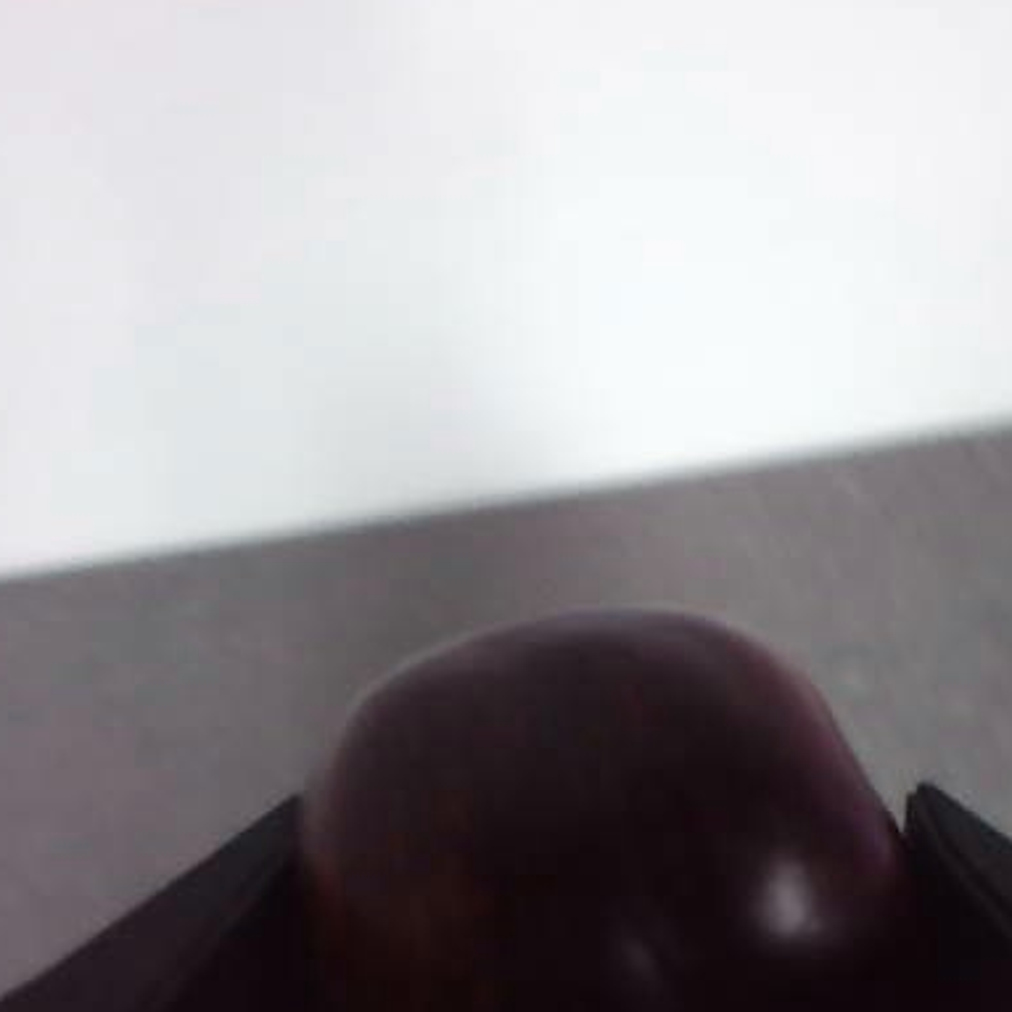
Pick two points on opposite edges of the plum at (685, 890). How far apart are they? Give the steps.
Physical span ≈ 5.1 cm
Endpoints: (310, 890), (912, 890)
Apparent span = 912 − 310 = 602 px
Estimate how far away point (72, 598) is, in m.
0.666
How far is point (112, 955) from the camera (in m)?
0.090
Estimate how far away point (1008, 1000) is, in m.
0.095
